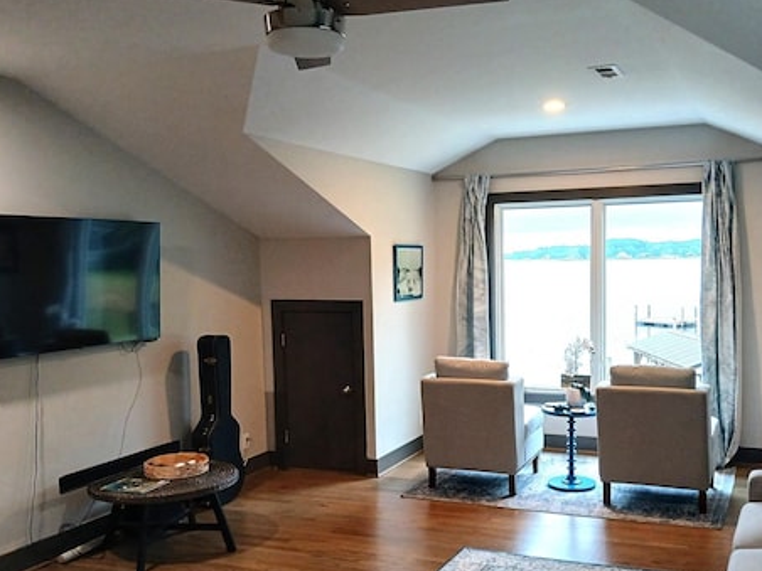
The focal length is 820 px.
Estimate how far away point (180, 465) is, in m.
4.590
